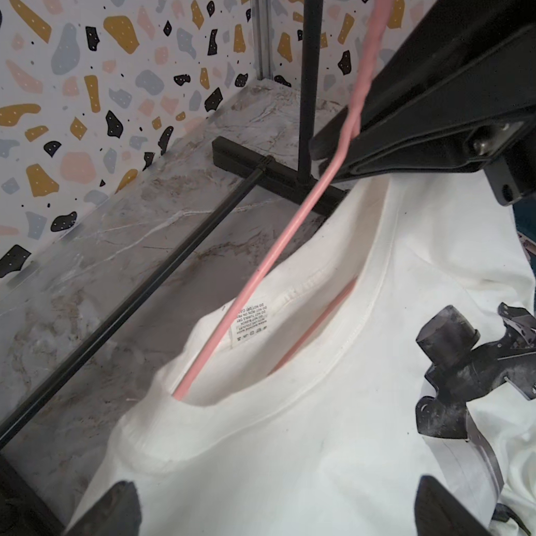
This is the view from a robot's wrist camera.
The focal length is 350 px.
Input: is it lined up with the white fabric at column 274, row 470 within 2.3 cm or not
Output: no
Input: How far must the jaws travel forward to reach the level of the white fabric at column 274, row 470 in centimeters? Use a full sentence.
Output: The remaining forward travel before the fingers are even with the white fabric at column 274, row 470 is 4.4 cm.
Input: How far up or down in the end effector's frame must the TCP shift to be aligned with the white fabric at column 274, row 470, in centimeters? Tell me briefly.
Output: It's 4.5 cm down in the gripper's frame.
